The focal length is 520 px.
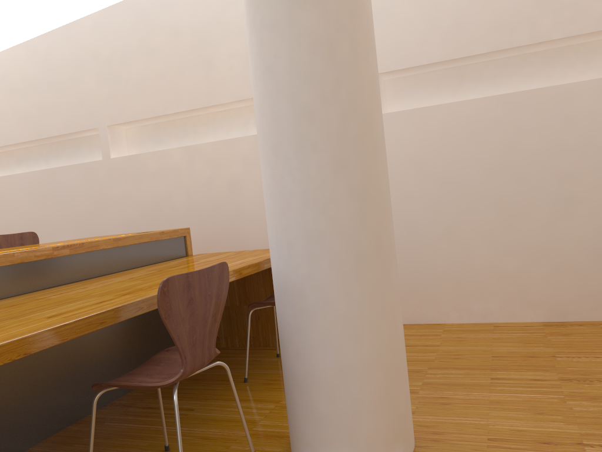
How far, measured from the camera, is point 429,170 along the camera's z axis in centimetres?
330

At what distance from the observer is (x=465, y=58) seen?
322 centimetres

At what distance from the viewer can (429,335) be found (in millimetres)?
3106

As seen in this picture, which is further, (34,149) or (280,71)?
(34,149)

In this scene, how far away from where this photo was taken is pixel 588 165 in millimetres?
2982

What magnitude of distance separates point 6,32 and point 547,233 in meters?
4.71

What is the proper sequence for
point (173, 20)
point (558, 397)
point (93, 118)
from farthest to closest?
point (93, 118), point (173, 20), point (558, 397)

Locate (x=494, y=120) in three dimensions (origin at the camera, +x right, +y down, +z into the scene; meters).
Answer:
(1.16, -0.64, 3.14)

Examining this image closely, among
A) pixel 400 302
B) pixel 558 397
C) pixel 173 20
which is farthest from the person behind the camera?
pixel 173 20

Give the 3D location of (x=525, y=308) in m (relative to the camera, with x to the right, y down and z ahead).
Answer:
(1.36, 0.50, 3.16)

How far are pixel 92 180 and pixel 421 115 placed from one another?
8.76 ft

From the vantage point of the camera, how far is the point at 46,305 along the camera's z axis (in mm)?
1769

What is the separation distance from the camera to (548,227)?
308 cm

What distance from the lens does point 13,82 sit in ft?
14.7

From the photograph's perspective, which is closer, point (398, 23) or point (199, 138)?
point (398, 23)

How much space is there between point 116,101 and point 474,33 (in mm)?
2700

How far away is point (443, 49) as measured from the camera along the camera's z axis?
3217 mm

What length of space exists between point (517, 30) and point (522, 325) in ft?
5.70

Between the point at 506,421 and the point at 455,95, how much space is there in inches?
87.0

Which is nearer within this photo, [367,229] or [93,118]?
[367,229]

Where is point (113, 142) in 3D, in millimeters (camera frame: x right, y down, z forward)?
(-1520, -675, 4232)

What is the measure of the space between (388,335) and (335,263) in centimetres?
29

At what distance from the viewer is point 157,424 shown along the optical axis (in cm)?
218
